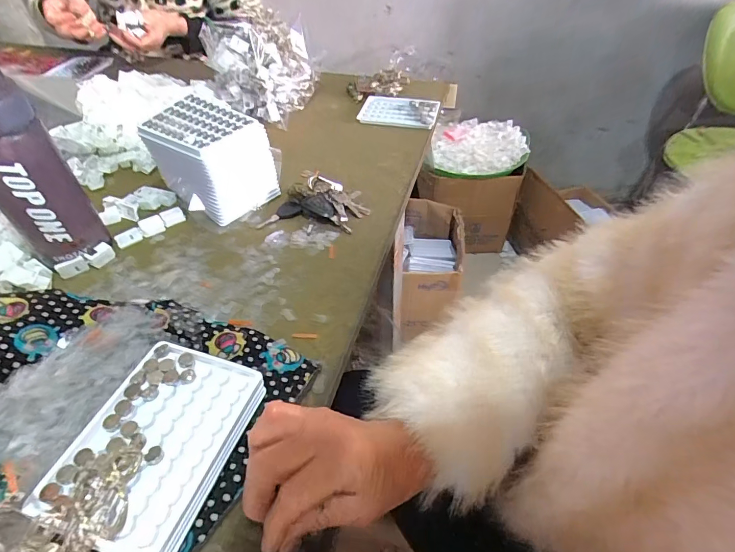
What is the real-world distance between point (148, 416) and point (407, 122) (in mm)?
581

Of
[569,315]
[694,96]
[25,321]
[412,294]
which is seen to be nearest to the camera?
[569,315]

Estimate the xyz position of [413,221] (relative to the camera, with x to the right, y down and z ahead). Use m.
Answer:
(0.141, -0.166, 1.239)

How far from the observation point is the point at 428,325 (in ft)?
3.647

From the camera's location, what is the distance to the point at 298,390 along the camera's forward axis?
0.332 metres

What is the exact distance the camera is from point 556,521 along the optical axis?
26.7cm

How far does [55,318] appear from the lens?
37.3 cm

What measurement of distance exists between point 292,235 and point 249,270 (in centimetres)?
6.9

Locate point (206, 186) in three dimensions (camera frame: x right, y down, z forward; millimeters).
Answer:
(-184, -102, 464)

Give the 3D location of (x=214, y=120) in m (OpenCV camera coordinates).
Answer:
(-0.180, -0.183, 0.478)

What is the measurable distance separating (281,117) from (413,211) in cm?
61.3

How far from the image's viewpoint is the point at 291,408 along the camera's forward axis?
0.288 metres

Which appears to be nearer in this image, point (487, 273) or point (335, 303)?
point (335, 303)

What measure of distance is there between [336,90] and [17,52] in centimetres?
81.2

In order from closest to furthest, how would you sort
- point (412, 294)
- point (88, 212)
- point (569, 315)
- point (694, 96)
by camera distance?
point (569, 315)
point (88, 212)
point (412, 294)
point (694, 96)

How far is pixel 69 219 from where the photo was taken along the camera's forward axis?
421mm

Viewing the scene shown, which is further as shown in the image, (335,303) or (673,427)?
(335,303)

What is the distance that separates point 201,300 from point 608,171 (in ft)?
5.058

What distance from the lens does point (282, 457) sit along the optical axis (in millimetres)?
249

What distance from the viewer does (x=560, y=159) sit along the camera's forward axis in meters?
1.358

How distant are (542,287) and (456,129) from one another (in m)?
1.180

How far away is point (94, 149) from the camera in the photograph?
1.951 feet

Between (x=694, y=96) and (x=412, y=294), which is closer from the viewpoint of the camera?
(x=412, y=294)
